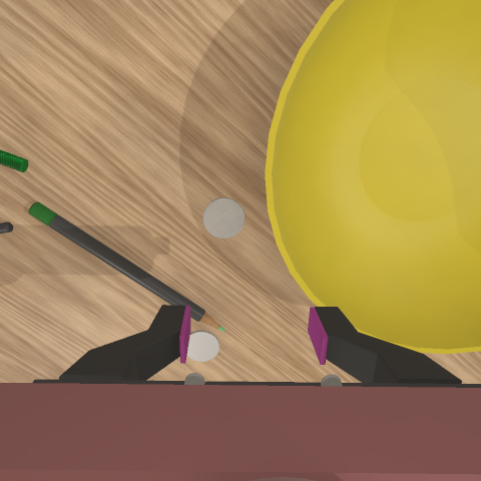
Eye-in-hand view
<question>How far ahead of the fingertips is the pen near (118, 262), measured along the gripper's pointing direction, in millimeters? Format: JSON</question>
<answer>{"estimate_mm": 85}</answer>
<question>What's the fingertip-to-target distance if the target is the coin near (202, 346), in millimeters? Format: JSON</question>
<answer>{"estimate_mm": 123}</answer>
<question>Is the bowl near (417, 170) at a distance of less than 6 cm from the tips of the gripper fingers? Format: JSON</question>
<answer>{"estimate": false}</answer>
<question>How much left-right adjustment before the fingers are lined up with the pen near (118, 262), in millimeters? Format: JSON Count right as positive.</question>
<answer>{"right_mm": -75}</answer>
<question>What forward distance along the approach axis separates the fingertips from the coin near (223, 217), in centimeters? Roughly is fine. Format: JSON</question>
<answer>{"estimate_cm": 9}</answer>
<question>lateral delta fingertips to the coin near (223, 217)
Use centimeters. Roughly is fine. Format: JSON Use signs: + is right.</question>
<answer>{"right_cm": -1}</answer>
